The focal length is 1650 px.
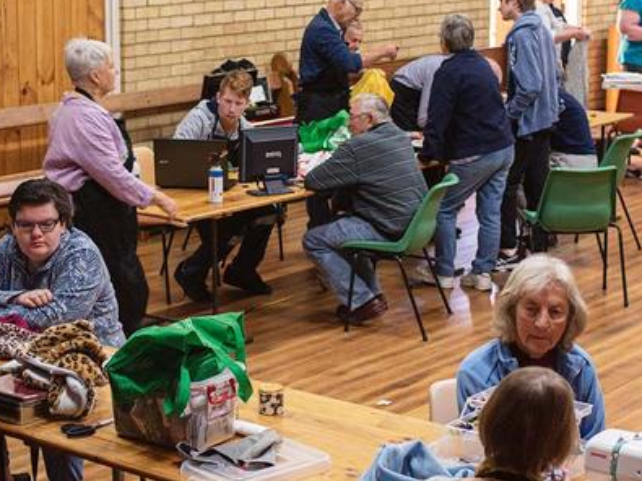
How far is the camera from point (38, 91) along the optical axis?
418 inches

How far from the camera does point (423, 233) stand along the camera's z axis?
8.70 meters

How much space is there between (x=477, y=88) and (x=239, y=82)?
1.42 meters

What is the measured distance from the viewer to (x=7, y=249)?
19.0ft

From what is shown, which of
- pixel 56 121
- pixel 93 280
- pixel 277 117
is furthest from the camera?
pixel 277 117

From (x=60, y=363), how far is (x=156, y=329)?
1.90 ft

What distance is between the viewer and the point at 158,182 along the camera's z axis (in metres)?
8.88

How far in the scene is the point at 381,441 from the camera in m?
4.63

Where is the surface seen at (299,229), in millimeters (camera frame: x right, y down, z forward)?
(-147, -73, 11469)

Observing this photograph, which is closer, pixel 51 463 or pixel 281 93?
pixel 51 463

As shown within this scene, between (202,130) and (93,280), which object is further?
(202,130)

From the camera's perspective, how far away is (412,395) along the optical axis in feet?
25.2

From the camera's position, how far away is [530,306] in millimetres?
4786

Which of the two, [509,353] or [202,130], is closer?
[509,353]

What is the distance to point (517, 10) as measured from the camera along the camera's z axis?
10314mm

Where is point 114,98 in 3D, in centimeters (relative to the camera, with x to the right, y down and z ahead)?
(-139, -96, 1107)

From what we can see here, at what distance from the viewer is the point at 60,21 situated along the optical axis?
10723 mm

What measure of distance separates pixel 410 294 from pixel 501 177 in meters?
1.40

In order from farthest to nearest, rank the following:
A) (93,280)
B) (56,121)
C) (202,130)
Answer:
(202,130)
(56,121)
(93,280)

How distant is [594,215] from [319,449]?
5055 millimetres

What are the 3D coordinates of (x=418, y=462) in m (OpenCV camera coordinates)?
(0.24, 0.55, 4.13)

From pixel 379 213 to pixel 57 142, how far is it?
6.45 feet

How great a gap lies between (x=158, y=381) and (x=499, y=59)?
960 centimetres
